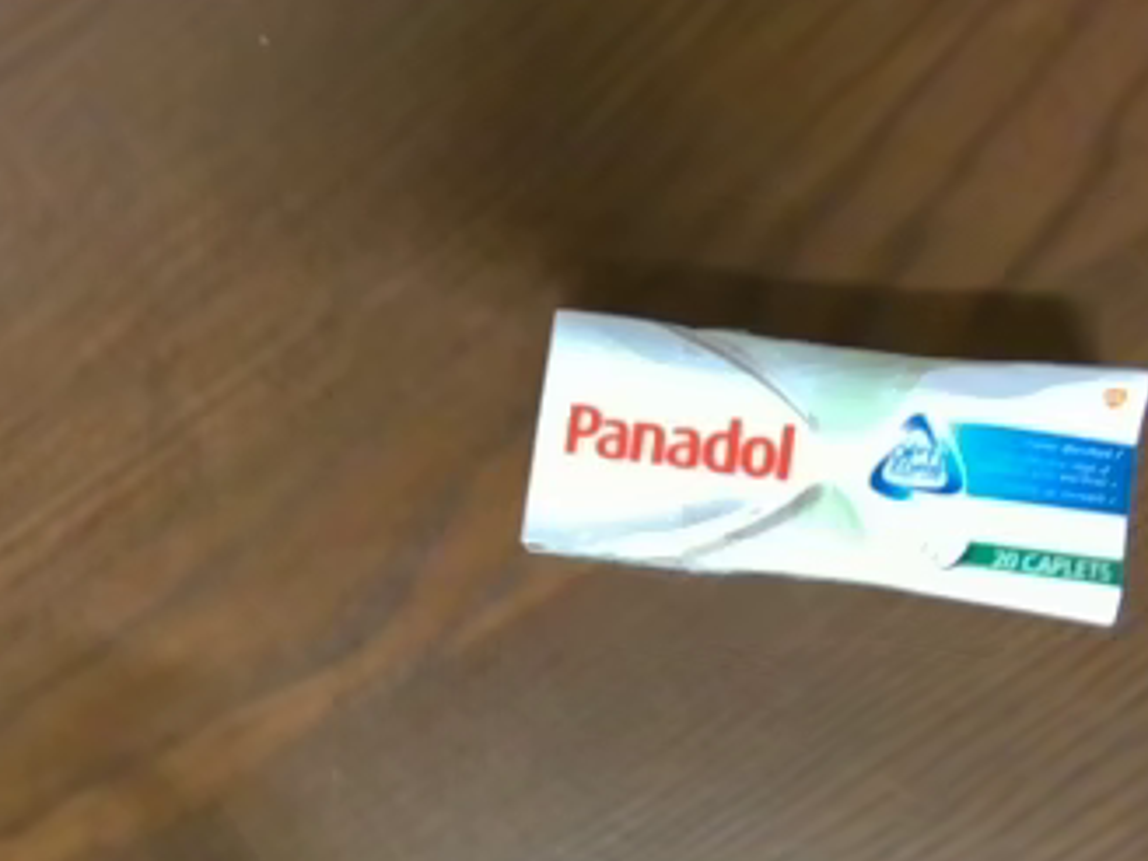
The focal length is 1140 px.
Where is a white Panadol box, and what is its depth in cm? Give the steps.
Pixel: (740, 453)
Edges: (541, 421), (1127, 498)
Size in pixels = √((1127 − 541)² + (498 − 421)²) = 591 px
True size ≈ 11.8 cm
Distance = focal length × true size ÷ size in pixels = 1140 × 11.8 ÷ 591 = 22.8 cm
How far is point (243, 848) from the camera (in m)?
0.282
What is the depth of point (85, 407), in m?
0.291
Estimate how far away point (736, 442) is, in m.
0.231
